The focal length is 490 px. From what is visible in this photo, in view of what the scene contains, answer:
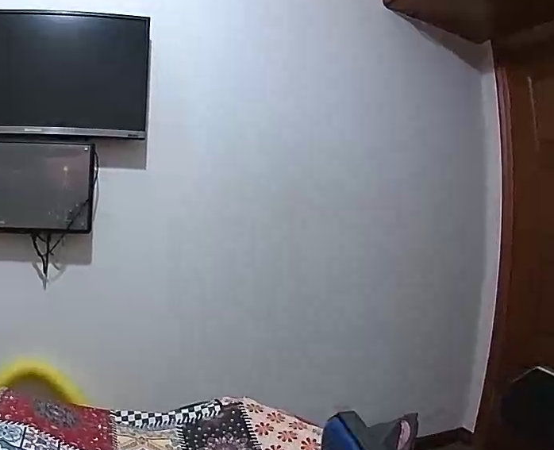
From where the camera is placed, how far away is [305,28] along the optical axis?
1874mm

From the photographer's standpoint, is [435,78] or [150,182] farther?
[435,78]

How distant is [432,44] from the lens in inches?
86.42

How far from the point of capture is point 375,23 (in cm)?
203.7

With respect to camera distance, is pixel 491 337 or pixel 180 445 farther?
pixel 491 337

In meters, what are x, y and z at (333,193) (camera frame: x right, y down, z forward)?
(0.225, -0.125, 1.906)

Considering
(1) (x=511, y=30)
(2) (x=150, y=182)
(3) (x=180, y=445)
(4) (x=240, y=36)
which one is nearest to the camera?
(3) (x=180, y=445)

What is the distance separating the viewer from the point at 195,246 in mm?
1662

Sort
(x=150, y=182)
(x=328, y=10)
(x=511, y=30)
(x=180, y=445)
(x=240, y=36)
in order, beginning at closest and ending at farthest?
(x=180, y=445), (x=150, y=182), (x=240, y=36), (x=328, y=10), (x=511, y=30)

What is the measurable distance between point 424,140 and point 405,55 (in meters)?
0.39

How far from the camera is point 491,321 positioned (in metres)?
2.25

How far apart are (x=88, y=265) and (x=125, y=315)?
210 millimetres

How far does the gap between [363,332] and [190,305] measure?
75.4cm

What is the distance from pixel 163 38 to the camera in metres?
1.62

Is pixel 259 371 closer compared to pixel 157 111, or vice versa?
pixel 157 111

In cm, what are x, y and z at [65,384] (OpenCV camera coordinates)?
(-69.6, 53.5, 146.0)

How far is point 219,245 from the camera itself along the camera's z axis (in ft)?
5.58

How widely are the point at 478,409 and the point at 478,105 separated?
1.49 metres

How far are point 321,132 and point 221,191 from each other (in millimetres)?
482

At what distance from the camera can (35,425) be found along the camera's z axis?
2.388ft

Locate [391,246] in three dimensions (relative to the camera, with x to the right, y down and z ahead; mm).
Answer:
(490, 80, 2036)

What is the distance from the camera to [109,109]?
4.832 feet

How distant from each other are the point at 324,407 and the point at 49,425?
1.36 metres
